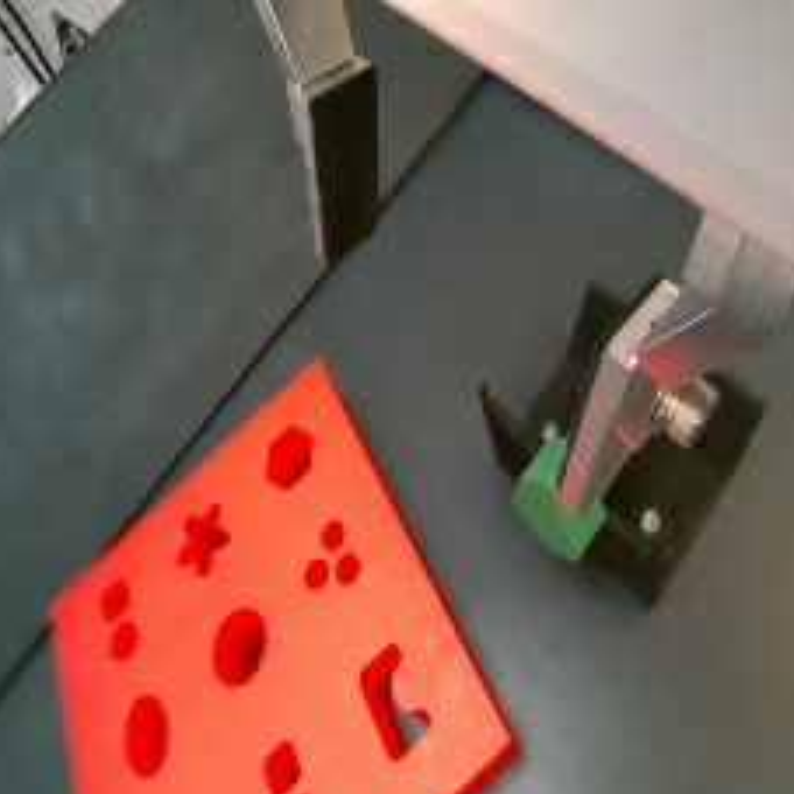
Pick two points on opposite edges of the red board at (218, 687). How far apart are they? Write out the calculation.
True size ≈ 23.8 cm
Edge pixels: (74, 761), (429, 581)
Apparent size = √((429 − 74)² + (761 − 581)²) = 398 px
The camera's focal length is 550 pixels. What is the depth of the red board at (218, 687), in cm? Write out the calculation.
Depth = focal length × true size / apparent size = 550 × 23.8 / 398 = 32.9 cm
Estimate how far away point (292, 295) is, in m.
0.47
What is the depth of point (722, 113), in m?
0.06
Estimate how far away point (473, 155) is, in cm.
48.1
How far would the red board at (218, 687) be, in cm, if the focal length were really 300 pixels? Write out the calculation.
Depth = focal length × true size / apparent size = 300 × 23.8 / 398 = 17.9 cm
